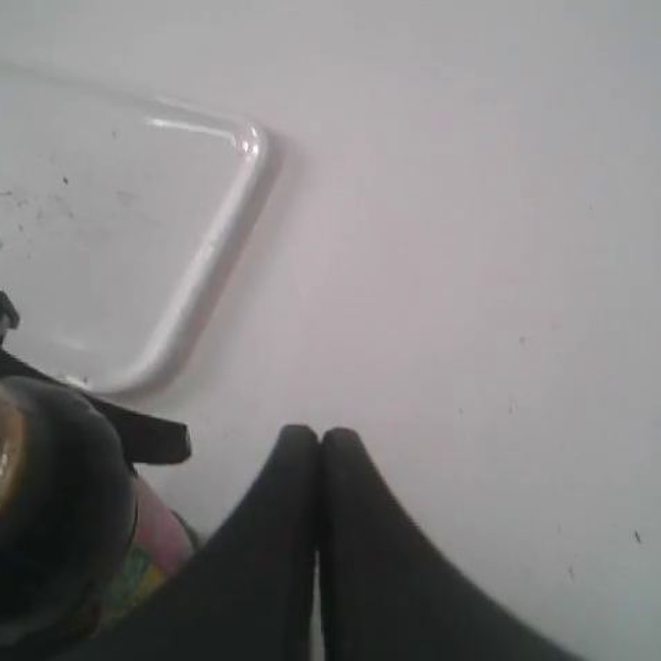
does the gripper need to shift right to line up with the white tray at column 212, row 247
Answer in JSON.
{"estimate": false}
Ignoring left-right and up-down, how far ahead of the fingers along the tool axis is the bottle at column 6, row 537? In millimetres, please. Roughly is fine. Answer in JSON.
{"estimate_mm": 18}
Estimate depth: the white tray at column 212, row 247. In millimetres, please. Roughly is fine. Answer in JSON.
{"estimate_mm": 386}
how much left or right till im lined up with the bottle at column 6, row 537
In millimetres, please. Roughly is fine. Answer in JSON. Use signs: + is right.
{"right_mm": -66}
